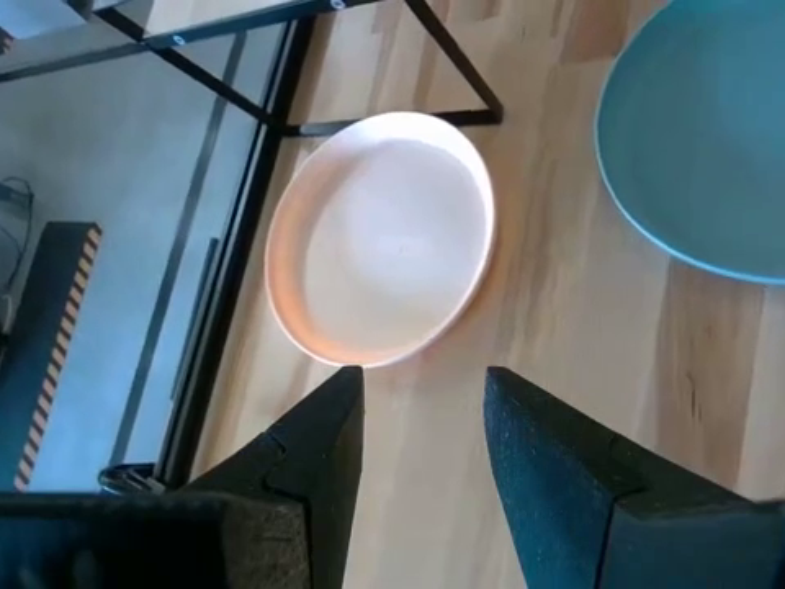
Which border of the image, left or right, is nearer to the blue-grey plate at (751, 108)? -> right
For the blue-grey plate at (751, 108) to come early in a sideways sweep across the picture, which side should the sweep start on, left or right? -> right
